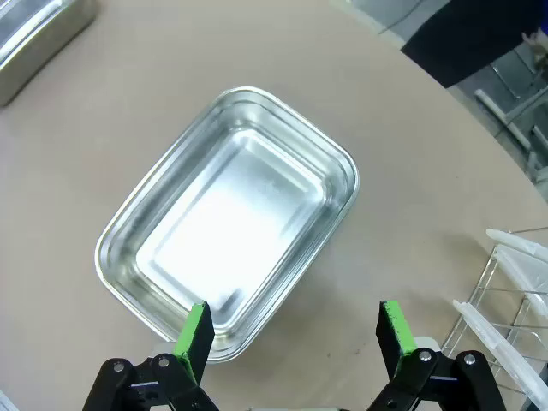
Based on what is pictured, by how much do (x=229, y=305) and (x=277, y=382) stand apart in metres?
0.077

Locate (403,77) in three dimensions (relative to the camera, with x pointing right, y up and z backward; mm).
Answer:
(136, 138, -272)

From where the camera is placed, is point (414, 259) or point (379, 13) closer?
point (414, 259)

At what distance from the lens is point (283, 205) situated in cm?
25.9

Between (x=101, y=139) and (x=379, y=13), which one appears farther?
(x=379, y=13)

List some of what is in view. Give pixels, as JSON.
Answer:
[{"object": "wire rack", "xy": [513, 299]}]

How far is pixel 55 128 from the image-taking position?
0.280m

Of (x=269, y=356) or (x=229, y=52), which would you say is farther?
(x=229, y=52)

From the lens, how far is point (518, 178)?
252 mm

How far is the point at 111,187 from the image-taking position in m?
0.266

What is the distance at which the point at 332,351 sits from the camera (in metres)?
0.236

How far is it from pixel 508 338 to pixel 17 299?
1.682 ft

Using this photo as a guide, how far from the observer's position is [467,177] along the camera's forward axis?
0.833 ft

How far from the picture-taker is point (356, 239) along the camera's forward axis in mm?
250

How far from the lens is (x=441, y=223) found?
0.248 metres

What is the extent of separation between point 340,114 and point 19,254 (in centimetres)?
36.1

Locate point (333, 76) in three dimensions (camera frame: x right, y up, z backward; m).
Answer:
(0.063, 0.133, -0.274)

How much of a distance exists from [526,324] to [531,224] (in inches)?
4.11
